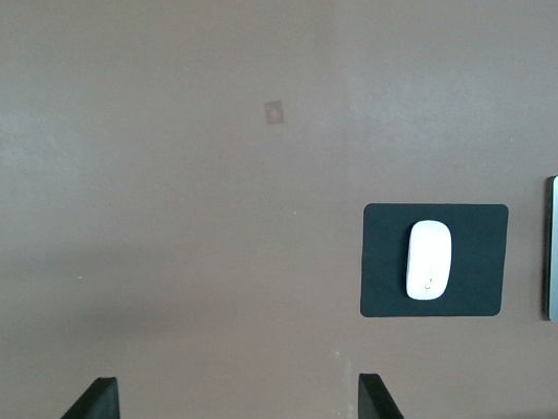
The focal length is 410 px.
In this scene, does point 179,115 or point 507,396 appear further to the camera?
point 507,396

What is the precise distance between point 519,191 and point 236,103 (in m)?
0.41

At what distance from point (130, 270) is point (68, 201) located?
0.12 m

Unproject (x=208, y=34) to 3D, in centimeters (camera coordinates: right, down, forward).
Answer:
(-9.1, -22.6, 53.1)

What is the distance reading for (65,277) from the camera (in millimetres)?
545

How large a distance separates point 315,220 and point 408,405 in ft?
1.04

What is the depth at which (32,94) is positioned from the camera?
52.2 cm

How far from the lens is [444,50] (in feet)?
1.82

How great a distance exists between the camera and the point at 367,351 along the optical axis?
0.58 meters

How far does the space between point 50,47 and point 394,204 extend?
498mm

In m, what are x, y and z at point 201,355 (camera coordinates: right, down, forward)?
(-0.111, 0.210, 0.568)

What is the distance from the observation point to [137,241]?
1.797 ft

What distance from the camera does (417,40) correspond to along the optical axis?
1.806ft

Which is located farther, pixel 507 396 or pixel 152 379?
pixel 507 396

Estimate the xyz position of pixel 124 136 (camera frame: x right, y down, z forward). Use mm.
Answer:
(-205, -96, 535)

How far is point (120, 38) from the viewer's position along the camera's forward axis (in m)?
0.52

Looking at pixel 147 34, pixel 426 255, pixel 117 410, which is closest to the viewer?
pixel 117 410

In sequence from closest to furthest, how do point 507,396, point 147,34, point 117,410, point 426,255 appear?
1. point 117,410
2. point 147,34
3. point 426,255
4. point 507,396

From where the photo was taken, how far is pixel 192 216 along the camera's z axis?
0.55 metres

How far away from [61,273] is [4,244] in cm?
8.5

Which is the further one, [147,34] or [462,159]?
[462,159]

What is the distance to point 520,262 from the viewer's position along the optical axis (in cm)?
58.9

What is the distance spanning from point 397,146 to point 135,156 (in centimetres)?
35.3
